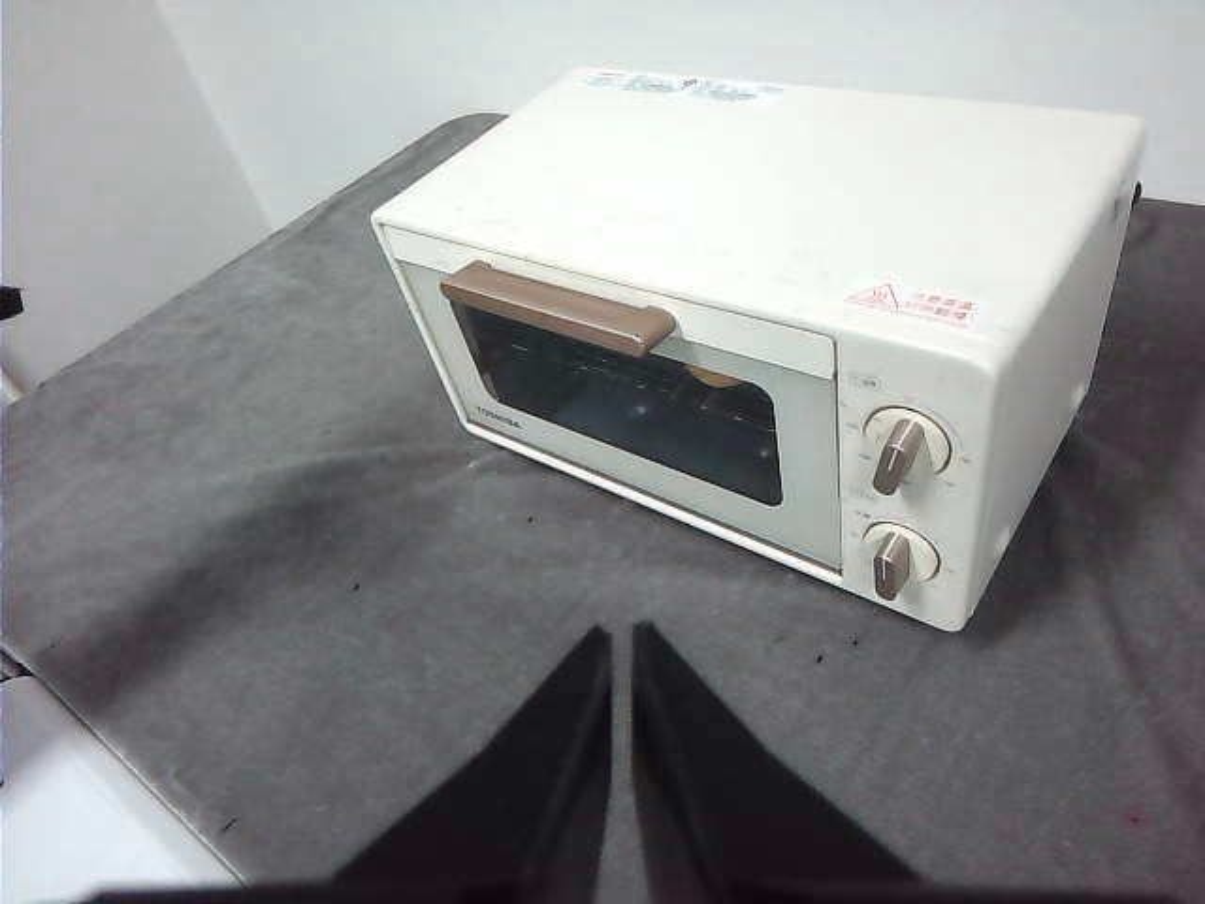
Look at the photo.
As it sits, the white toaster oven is 0.209 m tall.
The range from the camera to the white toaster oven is 0.346 m.
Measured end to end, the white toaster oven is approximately 0.396 m.
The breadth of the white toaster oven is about 0.264 m.
